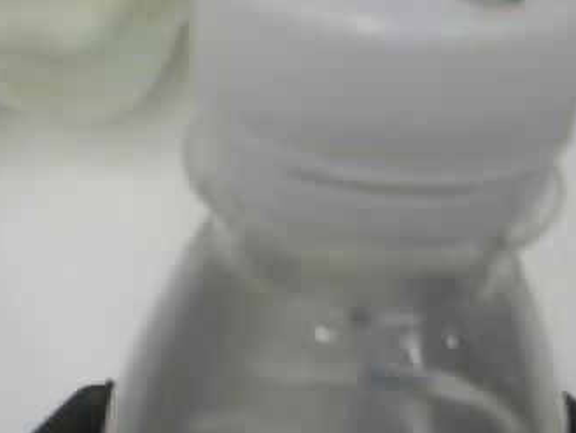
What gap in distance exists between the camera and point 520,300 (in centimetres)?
30.0

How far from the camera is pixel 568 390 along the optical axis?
297mm

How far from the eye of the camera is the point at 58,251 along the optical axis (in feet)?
0.991

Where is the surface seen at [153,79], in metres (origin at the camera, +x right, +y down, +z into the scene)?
(-0.043, -0.044, 0.278)

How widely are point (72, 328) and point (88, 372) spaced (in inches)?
0.63

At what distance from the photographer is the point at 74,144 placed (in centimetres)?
30.8

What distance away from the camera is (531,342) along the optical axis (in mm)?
295

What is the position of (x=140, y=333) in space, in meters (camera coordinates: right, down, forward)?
(-0.050, 0.040, 0.293)

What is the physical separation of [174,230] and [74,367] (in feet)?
0.189

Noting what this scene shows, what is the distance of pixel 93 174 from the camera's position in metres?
0.306

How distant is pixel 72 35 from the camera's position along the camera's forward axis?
0.970ft

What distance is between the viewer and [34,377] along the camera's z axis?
29.6cm

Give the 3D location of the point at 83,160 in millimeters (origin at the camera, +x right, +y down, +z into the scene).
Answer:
(-73, -20, 307)

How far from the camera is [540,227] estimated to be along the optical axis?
307 millimetres
